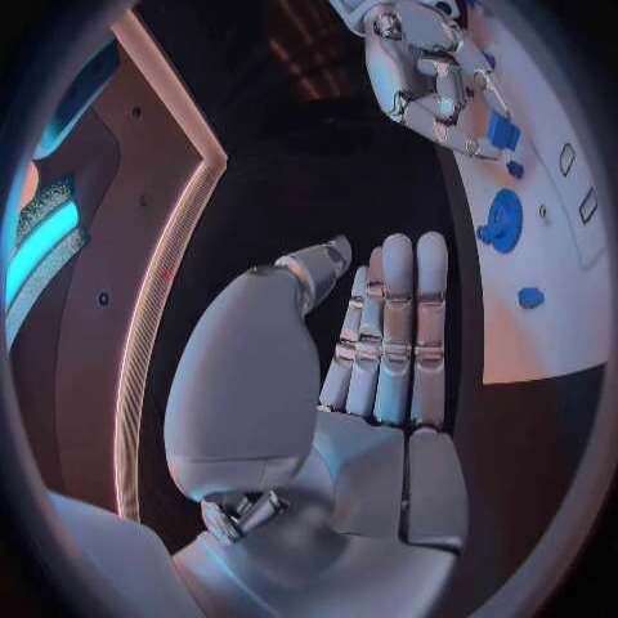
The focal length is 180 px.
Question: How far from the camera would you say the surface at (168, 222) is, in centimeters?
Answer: about 108.6 cm

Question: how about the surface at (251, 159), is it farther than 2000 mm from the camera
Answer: nope

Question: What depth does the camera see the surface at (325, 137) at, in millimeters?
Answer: about 996 mm

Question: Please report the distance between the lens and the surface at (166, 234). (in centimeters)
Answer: about 107.7 cm

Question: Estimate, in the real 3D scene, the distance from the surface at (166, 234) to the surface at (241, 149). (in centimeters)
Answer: about 102.2 cm

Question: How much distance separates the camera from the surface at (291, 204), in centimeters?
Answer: about 94.3 cm

